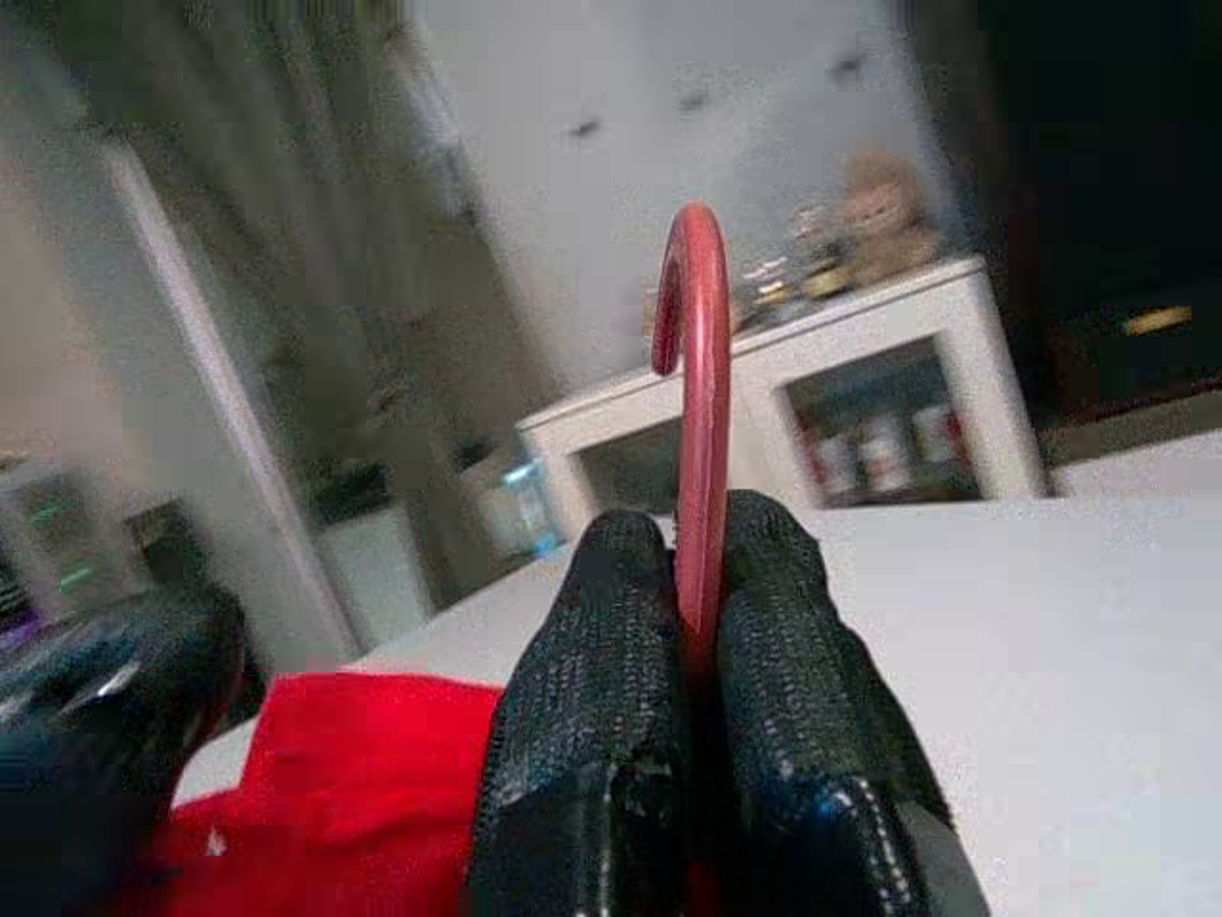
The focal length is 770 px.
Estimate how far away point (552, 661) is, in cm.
6.5
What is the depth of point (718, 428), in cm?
7.3
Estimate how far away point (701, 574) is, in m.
0.072
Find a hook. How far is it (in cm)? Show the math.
Location: (697, 323)
Edge pixels: (691, 203), (691, 673)
Size in the image = 673 - 203 = 470 px
Real size ≈ 5.1 cm
Distance from the camera = focal length · real size / size in the image = 770 · 5.1 / 470 = 8.4 cm
